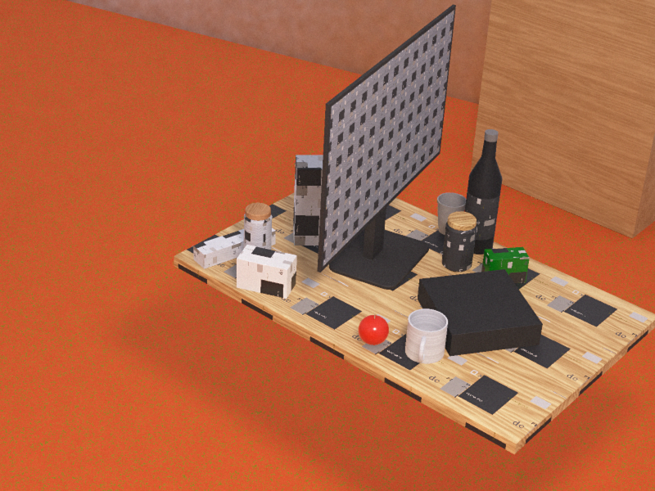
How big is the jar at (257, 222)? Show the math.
Physical size ≈ 9.7 cm
Endpoints: (257, 203), (257, 246)
Size in the image = 246 - 203 = 43 px
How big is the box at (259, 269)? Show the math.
Physical size ≈ 13.3 cm
Endpoints: (237, 265), (296, 278)
Size in the image = √((296 - 237)² + (278 - 265)²) = 60 px
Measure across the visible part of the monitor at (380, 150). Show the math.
Physical size ≈ 52.8 cm
Endpoints: (366, 283), (391, 52)
Size in the image = √((391 - 366)² + (283 - 52)²) = 232 px
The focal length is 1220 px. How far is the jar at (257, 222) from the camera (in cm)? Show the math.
Depth = focal length × physical size / size in the image = 1220 × 9.7 / 43 = 275.2 cm
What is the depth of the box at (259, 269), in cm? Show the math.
Depth = focal length × physical size / size in the image = 1220 × 13.3 / 60 = 270.4 cm
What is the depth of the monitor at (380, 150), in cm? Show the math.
Depth = focal length × physical size / size in the image = 1220 × 52.8 / 232 = 277.7 cm
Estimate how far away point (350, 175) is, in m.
2.501
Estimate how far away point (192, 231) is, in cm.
458.3
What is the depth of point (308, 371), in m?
3.903
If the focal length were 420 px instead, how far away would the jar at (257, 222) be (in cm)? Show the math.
Depth = focal length × physical size / size in the image = 420 × 9.7 / 43 = 94.7 cm
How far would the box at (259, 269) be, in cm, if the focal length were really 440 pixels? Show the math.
Depth = focal length × physical size / size in the image = 440 × 13.3 / 60 = 97.5 cm
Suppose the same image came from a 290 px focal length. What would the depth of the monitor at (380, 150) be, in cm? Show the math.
Depth = focal length × physical size / size in the image = 290 × 52.8 / 232 = 66.0 cm
